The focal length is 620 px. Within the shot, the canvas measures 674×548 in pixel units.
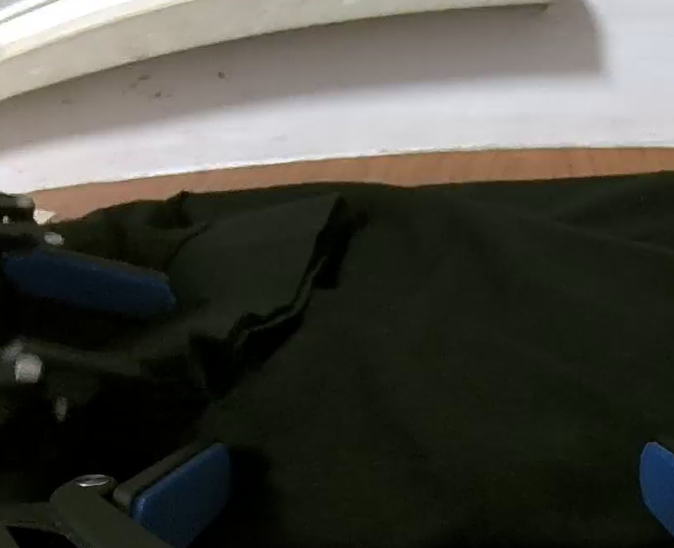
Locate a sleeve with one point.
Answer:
(272, 271)

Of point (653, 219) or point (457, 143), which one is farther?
point (457, 143)

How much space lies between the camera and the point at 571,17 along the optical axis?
27.7cm

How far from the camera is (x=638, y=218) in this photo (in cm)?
21.5

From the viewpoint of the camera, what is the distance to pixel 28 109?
409 mm

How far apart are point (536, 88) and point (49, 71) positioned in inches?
11.13

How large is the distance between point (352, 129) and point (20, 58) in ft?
0.717

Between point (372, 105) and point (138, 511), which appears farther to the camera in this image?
point (372, 105)

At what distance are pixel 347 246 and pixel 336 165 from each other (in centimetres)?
14.3

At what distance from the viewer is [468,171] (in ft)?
1.013

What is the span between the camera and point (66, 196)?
16.42 inches

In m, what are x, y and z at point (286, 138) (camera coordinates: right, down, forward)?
(-0.030, -0.079, 0.362)

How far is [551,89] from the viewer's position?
0.301 m

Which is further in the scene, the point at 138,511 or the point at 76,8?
the point at 76,8

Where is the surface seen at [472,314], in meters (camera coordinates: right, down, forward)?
(0.038, 0.011, 0.174)

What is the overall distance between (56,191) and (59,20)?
0.124 m

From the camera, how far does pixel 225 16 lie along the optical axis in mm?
291

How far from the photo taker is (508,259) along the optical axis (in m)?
0.185
